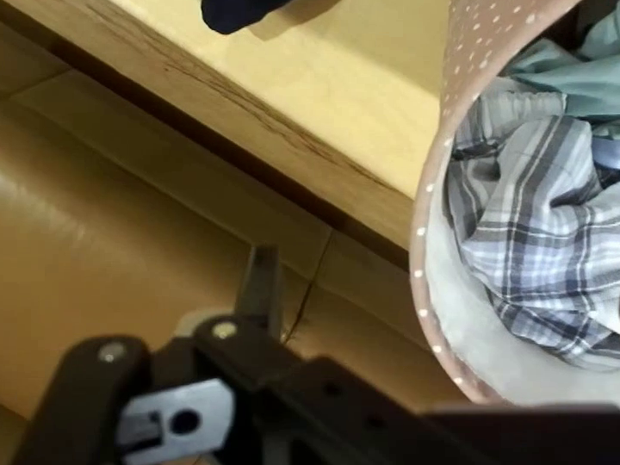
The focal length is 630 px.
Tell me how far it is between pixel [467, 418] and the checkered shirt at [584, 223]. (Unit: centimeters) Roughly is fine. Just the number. 33
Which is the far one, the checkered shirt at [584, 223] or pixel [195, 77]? pixel [195, 77]
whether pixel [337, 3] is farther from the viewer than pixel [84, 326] No.
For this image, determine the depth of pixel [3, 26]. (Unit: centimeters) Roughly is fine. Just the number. 118
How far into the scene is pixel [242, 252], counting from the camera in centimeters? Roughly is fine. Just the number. 103
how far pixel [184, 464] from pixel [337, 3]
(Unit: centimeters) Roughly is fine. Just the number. 89
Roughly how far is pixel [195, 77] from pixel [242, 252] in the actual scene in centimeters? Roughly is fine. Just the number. 44
